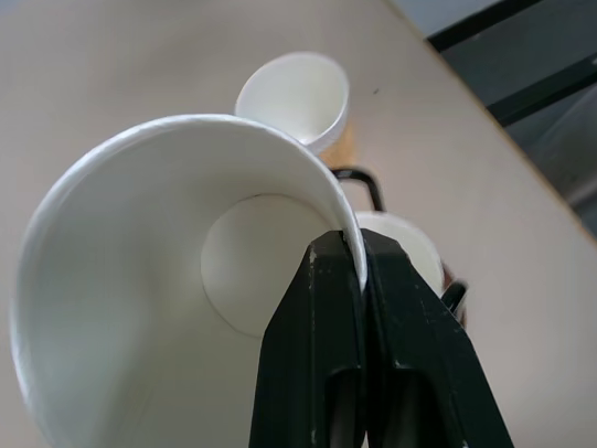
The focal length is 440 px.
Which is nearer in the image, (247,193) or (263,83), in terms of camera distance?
(247,193)

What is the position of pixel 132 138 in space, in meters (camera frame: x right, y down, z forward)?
(-0.029, -0.015, 0.076)

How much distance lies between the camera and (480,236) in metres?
0.29

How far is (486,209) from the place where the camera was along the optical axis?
29.2 cm

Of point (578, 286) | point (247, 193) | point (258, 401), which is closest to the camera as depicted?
point (258, 401)

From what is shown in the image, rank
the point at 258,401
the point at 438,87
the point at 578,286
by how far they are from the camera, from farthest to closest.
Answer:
1. the point at 438,87
2. the point at 578,286
3. the point at 258,401

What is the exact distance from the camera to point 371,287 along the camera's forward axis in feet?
0.23

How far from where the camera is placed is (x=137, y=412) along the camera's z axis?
0.318ft

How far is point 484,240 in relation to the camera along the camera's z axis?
0.936 ft

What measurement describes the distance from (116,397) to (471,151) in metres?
0.28

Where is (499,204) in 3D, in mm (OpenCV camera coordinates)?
(135, -13, 292)

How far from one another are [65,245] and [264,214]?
65mm

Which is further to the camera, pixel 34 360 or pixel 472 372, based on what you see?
pixel 34 360

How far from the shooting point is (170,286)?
13.5cm

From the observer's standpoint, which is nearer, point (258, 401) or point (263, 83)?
point (258, 401)

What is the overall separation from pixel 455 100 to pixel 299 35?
16.2 centimetres

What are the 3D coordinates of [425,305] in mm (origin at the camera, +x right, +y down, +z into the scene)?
(19, 12, 67)

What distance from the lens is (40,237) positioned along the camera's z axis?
0.08 metres

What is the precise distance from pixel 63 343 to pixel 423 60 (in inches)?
13.31

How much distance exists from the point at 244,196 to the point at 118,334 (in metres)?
0.06

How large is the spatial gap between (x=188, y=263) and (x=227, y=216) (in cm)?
2.0

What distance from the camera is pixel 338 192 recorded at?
76mm

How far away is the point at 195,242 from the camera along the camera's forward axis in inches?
5.58
